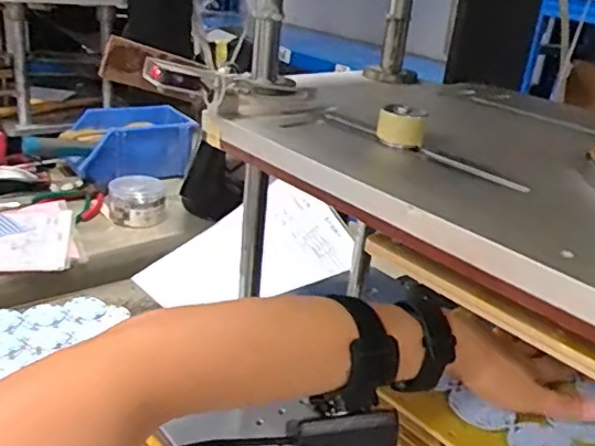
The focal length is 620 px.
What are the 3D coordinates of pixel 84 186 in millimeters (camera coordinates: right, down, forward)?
(-402, -70, 1161)

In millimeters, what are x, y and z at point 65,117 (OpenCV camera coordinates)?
(-517, -235, 1371)

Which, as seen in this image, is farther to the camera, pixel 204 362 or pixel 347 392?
pixel 347 392

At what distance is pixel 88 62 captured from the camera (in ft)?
5.169

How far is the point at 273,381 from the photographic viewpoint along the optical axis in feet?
1.159

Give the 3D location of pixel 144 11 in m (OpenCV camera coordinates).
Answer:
(-0.382, -0.525, 1.531)

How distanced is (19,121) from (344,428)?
1.113 metres

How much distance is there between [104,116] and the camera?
51.17 inches

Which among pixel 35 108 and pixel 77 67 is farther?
pixel 77 67

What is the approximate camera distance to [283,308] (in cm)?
37.9

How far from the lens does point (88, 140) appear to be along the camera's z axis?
121.4 centimetres

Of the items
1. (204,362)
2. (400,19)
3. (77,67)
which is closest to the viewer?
(204,362)

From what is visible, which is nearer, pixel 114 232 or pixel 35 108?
pixel 114 232

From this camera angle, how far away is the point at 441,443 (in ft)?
1.436

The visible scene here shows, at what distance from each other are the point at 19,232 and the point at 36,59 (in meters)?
0.711

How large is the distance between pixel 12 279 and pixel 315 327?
25.17 inches

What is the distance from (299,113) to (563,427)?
1.029 feet

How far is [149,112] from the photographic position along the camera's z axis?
132.2cm

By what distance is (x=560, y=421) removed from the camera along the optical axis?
447 mm

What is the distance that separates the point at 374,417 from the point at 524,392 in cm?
11.4

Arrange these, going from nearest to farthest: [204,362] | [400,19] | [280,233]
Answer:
[204,362], [400,19], [280,233]

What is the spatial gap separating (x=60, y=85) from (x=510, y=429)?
1411 millimetres

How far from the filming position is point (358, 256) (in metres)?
0.800
